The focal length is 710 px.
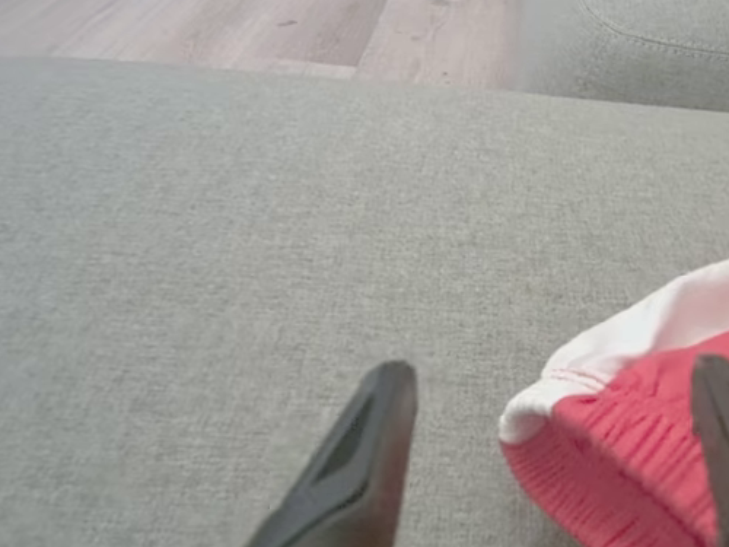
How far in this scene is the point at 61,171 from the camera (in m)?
0.30

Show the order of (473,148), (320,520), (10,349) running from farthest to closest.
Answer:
1. (473,148)
2. (10,349)
3. (320,520)

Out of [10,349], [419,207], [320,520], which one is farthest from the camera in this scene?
[419,207]

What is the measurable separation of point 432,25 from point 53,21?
24.75 inches

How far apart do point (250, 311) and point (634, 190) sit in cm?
14.8

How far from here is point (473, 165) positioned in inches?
11.26

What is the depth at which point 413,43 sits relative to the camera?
4.246ft

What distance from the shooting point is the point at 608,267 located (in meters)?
0.23

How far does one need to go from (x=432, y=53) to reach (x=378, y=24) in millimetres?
149

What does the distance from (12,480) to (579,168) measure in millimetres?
212

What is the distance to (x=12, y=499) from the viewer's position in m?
0.18

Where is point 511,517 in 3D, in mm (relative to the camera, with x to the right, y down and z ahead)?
(34, 58, 164)

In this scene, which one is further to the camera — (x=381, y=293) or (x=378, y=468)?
(x=381, y=293)

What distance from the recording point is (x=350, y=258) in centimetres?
24.3

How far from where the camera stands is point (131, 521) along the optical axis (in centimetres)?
17.6

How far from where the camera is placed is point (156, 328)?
0.22 m

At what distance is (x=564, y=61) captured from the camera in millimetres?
557

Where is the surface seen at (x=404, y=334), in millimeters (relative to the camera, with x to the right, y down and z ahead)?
(12, 18, 213)

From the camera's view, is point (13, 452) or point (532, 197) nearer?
point (13, 452)

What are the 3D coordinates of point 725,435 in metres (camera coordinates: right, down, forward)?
(0.043, 0.020, 0.079)

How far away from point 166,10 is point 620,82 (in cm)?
107.0

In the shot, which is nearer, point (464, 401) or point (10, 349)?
point (464, 401)
